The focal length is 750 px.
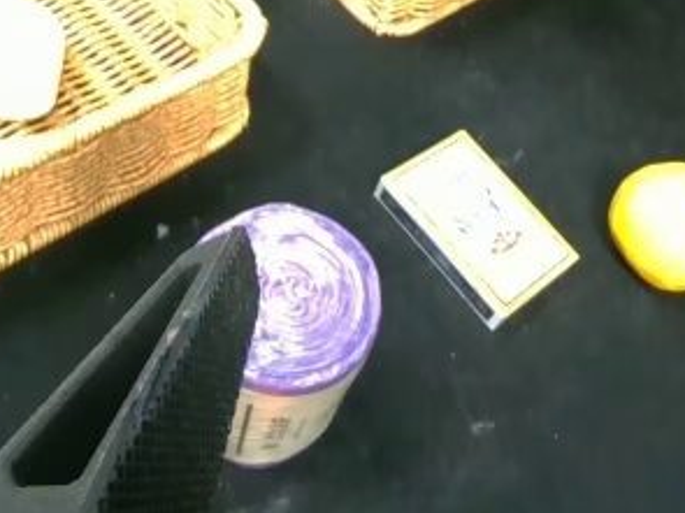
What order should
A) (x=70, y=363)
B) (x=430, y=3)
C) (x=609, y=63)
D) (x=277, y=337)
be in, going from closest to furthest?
1. (x=277, y=337)
2. (x=70, y=363)
3. (x=430, y=3)
4. (x=609, y=63)

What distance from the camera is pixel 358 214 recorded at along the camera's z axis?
391 millimetres

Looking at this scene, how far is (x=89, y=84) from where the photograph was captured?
38.8 centimetres

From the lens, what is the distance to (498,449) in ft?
1.13

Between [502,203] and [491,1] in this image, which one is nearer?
[502,203]

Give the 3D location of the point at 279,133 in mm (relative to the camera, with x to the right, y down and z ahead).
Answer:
(-30, -64, 406)

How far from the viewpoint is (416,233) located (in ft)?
1.26

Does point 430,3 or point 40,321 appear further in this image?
point 430,3

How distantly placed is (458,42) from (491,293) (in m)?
0.18

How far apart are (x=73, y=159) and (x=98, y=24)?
117 mm

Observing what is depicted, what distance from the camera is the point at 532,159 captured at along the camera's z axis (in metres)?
0.43

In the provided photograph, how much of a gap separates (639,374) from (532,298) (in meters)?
0.07

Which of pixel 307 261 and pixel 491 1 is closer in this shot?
pixel 307 261

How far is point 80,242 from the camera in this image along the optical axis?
357 millimetres

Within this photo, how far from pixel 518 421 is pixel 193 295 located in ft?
0.92

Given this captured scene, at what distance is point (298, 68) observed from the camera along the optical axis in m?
0.43

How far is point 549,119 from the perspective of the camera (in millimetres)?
449

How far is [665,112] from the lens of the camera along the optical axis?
1.556 feet

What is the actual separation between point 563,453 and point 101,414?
0.30 metres

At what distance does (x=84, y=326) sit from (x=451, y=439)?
6.55 inches

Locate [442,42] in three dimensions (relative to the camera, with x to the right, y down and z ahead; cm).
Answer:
(6.3, -13.2, 46.2)

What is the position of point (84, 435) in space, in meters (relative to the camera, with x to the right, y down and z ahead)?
(-0.028, 0.020, 0.089)

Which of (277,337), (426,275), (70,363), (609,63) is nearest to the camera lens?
(277,337)
